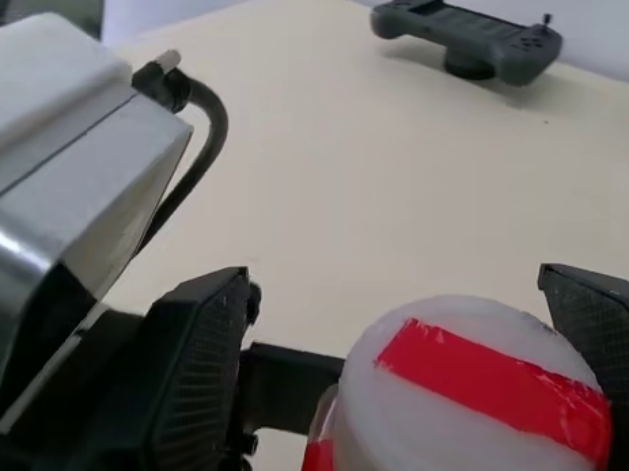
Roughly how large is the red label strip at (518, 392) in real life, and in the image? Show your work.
Real span ≈ 3.0 cm
Edge pixels: (396, 335), (610, 436)
Span in pixels = √((610 − 396)² + (436 − 335)²) = 237 px
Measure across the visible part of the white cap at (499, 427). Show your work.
Real span ≈ 3.6 cm
Edge pixels: (334, 427), (609, 427)
Span in pixels = 609 − 334 = 275 px
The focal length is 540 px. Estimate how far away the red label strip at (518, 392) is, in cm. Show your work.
Depth = focal length × real span ÷ span in pixels = 540 × 3.0 ÷ 237 = 6.8 cm
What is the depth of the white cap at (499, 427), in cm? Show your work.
Depth = focal length × real span ÷ span in pixels = 540 × 3.6 ÷ 275 = 7.1 cm
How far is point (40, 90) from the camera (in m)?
0.074
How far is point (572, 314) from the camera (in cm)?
8.9
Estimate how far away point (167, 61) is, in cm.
11.3
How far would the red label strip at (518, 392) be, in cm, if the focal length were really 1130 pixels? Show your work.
Depth = focal length × real span ÷ span in pixels = 1130 × 3.0 ÷ 237 = 14.3 cm
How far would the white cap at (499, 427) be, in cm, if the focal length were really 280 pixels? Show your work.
Depth = focal length × real span ÷ span in pixels = 280 × 3.6 ÷ 275 = 3.7 cm
